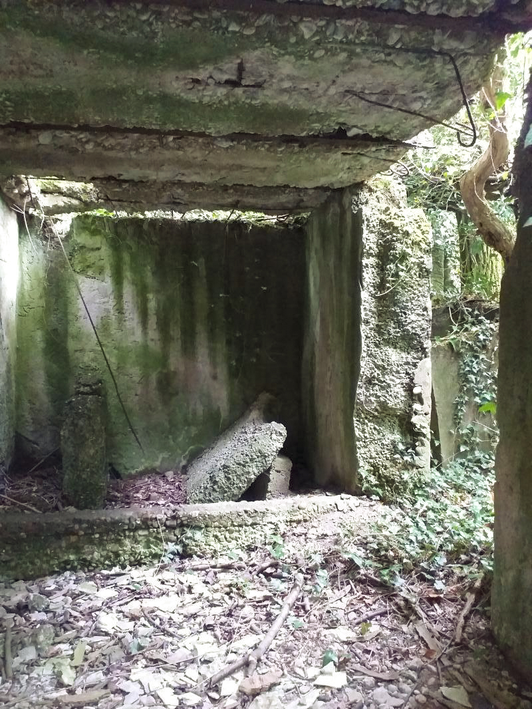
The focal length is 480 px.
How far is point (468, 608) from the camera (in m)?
2.000
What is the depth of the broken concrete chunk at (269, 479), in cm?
324.2
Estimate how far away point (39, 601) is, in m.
2.271
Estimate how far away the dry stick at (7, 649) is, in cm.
193.3
